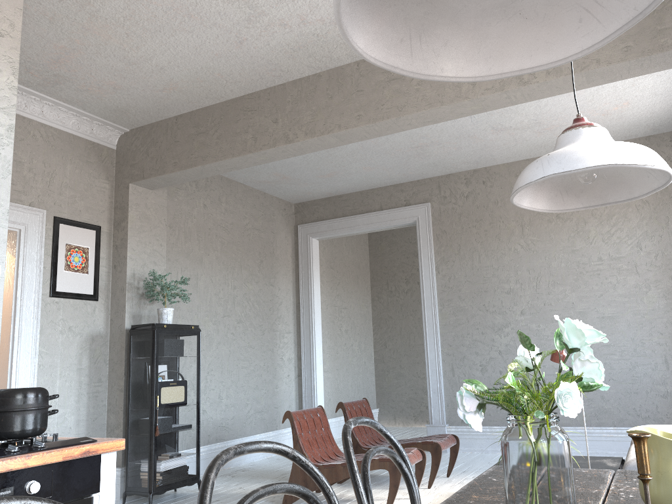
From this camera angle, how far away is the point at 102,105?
492cm

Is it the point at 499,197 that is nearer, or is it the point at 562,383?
the point at 562,383

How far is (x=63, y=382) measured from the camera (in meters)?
4.72

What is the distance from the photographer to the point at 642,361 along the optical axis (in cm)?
594

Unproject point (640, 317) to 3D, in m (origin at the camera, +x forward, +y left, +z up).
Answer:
(6.00, -2.88, -0.67)

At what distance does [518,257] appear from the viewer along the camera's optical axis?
6.66 metres

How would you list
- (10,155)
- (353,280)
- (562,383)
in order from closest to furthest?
1. (562,383)
2. (10,155)
3. (353,280)

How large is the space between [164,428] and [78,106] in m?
2.80

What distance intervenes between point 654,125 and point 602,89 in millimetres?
1247

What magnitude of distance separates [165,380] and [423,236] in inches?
141

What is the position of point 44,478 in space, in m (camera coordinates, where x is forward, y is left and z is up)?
(1.67, 0.91, -0.65)

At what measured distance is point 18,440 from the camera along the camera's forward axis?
178 cm

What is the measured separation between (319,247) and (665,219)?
4.64m

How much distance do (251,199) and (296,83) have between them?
292 cm

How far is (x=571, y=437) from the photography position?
6110mm

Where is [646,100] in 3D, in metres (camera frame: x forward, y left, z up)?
(5.33, -2.61, 1.39)

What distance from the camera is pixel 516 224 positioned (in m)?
6.73

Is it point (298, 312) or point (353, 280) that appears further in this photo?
point (353, 280)

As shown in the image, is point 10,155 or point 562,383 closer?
point 562,383

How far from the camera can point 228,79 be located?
4.58m

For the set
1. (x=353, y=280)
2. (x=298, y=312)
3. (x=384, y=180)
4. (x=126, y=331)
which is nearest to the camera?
(x=126, y=331)

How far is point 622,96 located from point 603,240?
1.66m

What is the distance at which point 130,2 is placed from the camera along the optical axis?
3580mm
